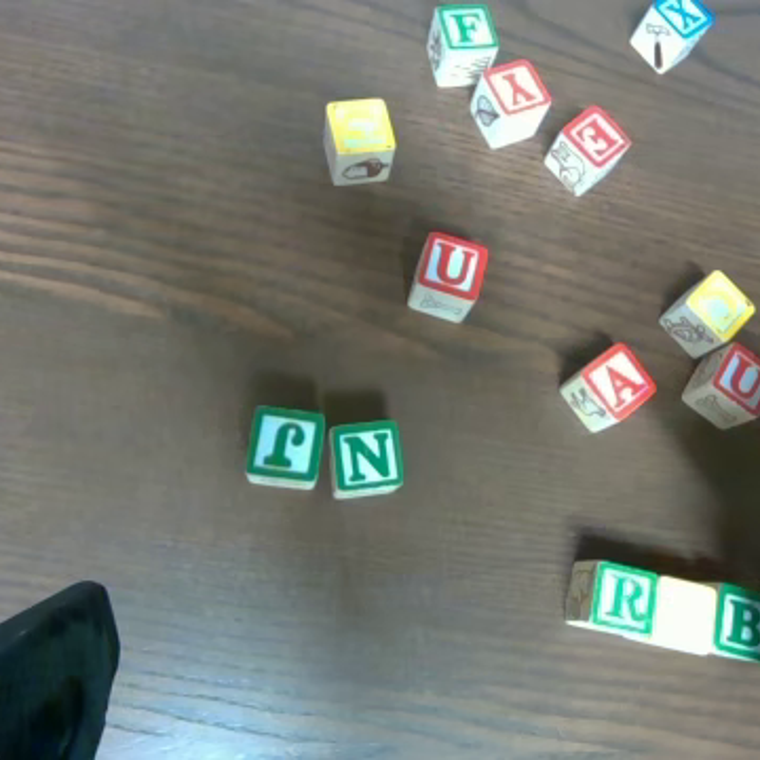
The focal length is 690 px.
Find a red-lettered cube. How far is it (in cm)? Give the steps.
Pixel: (609, 389)
Edge pixels: (577, 413), (640, 366)
Span in the image = √((640 − 577)² + (413 − 366)²) = 79 px
True span ≈ 3.8 cm
Distance from the camera = focal length × true span ÷ span in the image = 690 × 3.8 ÷ 79 = 33.2 cm
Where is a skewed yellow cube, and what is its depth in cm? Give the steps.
Pixel: (359, 134)
Edge pixels: (361, 100), (361, 182)
Span in the image = 182 − 100 = 82 px
True span ≈ 4.0 cm
Distance from the camera = focal length × true span ÷ span in the image = 690 × 4.0 ÷ 82 = 33.7 cm
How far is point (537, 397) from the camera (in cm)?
35.6
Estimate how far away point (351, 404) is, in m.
0.335
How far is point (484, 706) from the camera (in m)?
0.310
